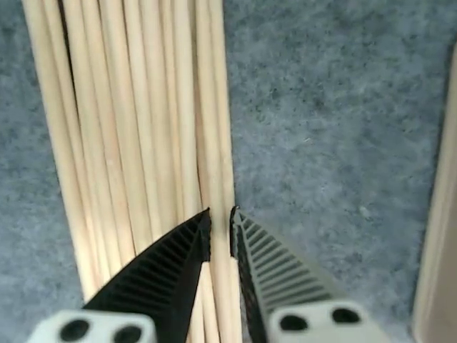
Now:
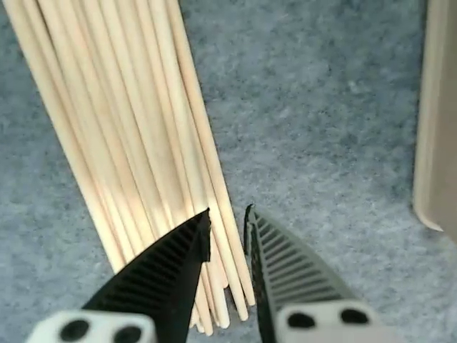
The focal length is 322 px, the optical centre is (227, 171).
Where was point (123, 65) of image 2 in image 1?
[146, 165]
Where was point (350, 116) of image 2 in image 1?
[357, 236]
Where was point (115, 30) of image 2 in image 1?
[144, 134]
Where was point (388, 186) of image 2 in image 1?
[389, 307]
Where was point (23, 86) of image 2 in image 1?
[40, 165]
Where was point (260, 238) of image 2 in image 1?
on the gripper
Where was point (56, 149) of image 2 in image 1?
[60, 228]
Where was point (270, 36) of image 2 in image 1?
[290, 155]
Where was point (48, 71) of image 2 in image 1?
[70, 159]
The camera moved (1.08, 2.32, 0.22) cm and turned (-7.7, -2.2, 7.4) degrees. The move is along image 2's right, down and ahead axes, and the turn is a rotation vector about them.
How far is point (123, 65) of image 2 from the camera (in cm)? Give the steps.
In image 1: (146, 165)
Lens distortion: small
Without the rotation = (146, 165) rotated by (7.7, 2.2, -7.4) degrees = (155, 131)
Parallax in y = 131 - 65 = 66 px
Pixels from centre = 131 - 171 = -40 px
Depth = (focal length × move down - pixels from centre × move ahead) / parallax = (322 × 2.32 - (-40) × 0.22) / 66 = (747.04 - (-8.8)) / 66 = 755.84 / 66 = 11.5 cm
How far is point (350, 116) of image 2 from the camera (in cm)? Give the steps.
In image 1: (357, 236)
Lens distortion: small
Without the rotation = (357, 236) rotated by (7.7, 2.2, -7.4) degrees = (374, 175)
Parallax in y = 175 - 116 = 59 px
Pixels from centre = 175 - 171 = 4 px
Depth = (focal length × move down - pixels from centre × move ahead) / parallax = (322 × 2.32 - 4 × 0.22) / 59 = (747.04 - 0.88) / 59 = 746.16 / 59 = 12.6 cm
